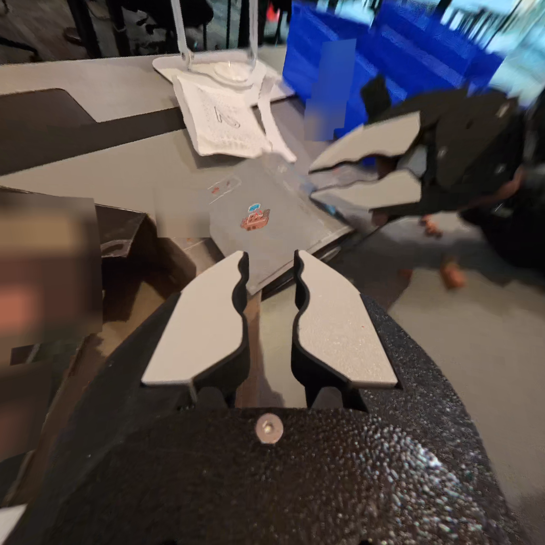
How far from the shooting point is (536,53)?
317.6 cm

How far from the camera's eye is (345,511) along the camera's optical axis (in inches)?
1.52

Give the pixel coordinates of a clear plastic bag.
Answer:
(265, 200)

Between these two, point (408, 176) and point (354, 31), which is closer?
point (408, 176)

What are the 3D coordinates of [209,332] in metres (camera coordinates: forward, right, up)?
(0.076, -0.021, -0.020)

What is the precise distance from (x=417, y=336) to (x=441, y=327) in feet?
0.124

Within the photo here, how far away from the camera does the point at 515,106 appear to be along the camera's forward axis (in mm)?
161

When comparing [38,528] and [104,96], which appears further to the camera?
[104,96]

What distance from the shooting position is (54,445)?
0.140m

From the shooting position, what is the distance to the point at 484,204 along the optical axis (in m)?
0.216

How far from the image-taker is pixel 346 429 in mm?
49

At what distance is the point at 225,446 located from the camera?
46 millimetres

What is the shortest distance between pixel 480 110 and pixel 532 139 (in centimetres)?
4.7

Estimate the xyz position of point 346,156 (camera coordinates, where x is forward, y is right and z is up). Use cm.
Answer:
(19.8, 6.4, 10.0)

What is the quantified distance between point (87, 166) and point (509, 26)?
227.39 inches

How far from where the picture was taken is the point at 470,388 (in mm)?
224

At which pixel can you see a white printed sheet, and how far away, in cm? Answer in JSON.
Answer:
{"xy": [224, 123], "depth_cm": 32.0}

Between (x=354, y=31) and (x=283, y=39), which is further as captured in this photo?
(x=283, y=39)

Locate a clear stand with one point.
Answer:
[234, 71]

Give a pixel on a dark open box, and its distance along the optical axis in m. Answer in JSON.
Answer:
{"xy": [127, 236], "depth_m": 0.137}

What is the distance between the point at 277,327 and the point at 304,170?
240 mm
